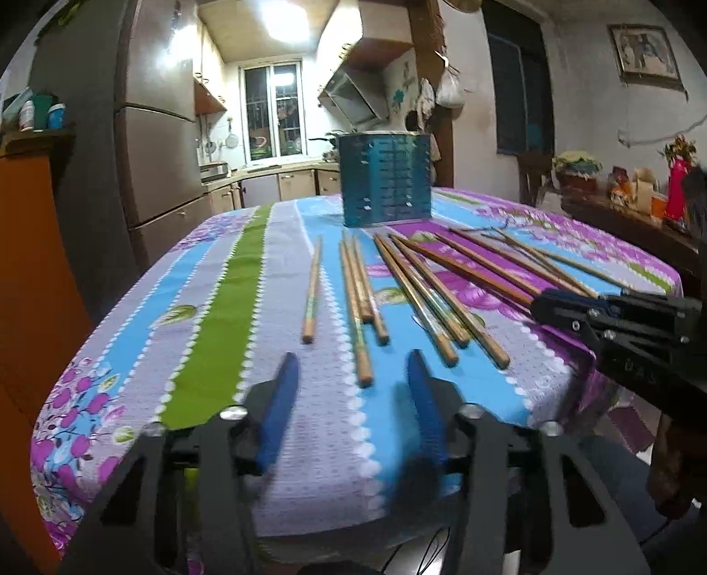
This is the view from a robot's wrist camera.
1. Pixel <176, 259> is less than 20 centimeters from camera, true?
no
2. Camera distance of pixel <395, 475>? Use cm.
~9.4 centimeters
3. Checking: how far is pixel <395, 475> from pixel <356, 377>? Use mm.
~65 millimeters
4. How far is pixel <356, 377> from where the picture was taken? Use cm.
~15.1 centimeters
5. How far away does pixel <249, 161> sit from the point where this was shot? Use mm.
~2983 millimeters
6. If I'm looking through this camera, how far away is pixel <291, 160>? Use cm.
~312.4 centimeters
